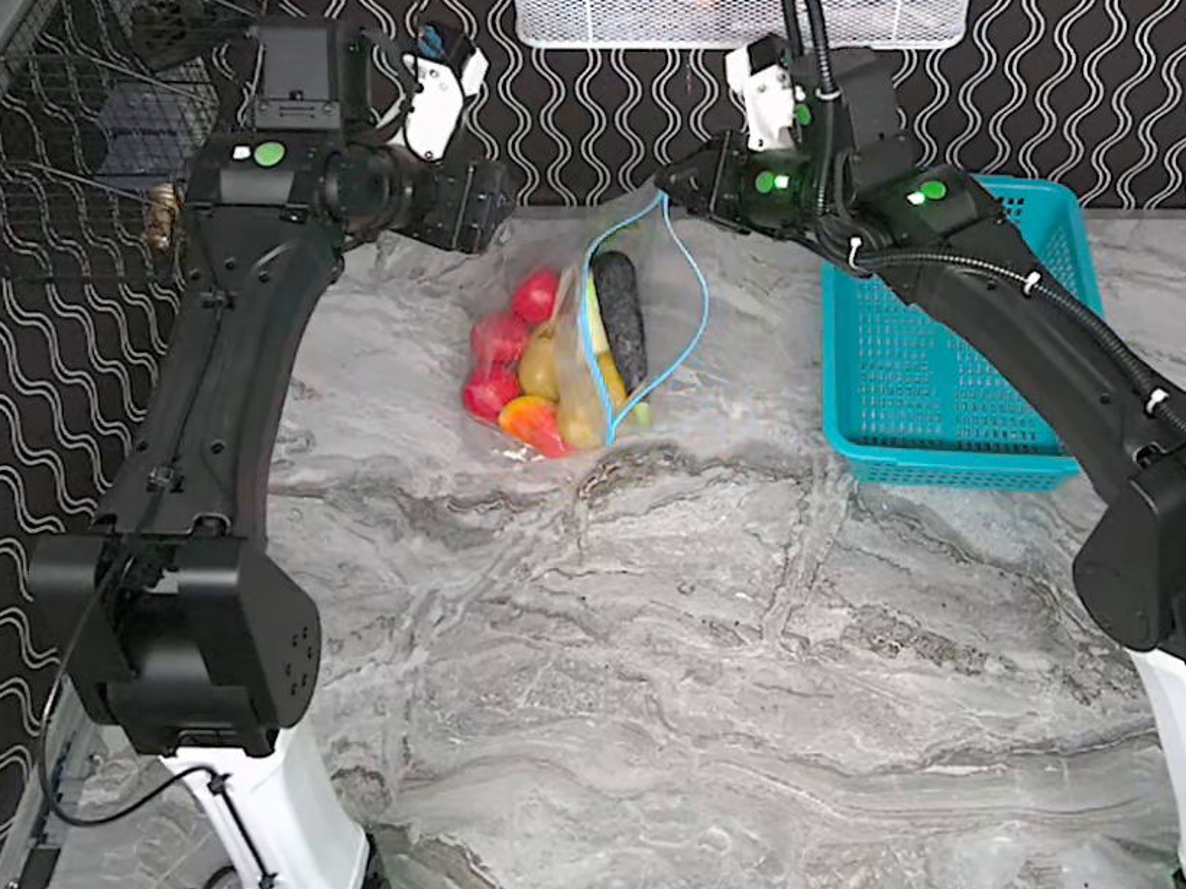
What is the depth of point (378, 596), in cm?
94.2
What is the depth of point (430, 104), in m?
0.721
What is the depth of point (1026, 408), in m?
0.626
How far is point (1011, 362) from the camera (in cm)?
61.8
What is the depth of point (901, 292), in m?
0.671
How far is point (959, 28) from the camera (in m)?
0.938
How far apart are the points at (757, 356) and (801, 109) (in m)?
0.453
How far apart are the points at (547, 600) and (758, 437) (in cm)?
25.4
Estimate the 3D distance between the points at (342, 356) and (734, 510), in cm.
44.0
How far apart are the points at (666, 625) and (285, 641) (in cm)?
46.3
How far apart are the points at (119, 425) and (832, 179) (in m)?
0.735
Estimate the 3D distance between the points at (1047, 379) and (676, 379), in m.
0.527
